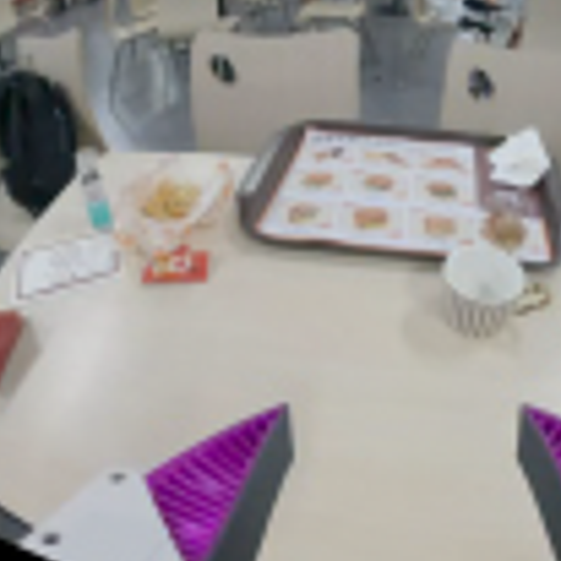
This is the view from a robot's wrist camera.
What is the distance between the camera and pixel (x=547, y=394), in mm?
389 millimeters, roughly.
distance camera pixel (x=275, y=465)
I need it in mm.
Around 127 millimeters.
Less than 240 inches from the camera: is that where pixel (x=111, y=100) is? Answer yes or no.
Yes.
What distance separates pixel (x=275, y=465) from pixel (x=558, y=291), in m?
Straight line: 0.470 meters.
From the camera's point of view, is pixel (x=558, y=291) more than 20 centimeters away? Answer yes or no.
Yes.
